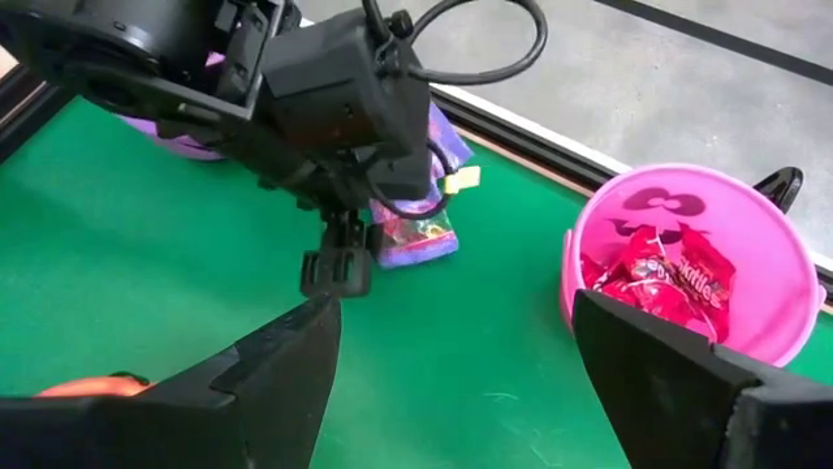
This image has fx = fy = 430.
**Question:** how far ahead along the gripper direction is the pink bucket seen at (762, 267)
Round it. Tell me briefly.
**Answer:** Around 17 centimeters forward.

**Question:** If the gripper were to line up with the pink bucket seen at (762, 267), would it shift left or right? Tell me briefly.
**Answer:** My answer: right.

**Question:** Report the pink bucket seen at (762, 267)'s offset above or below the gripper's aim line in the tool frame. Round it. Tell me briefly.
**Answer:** The gripper should go 7 centimeters down.

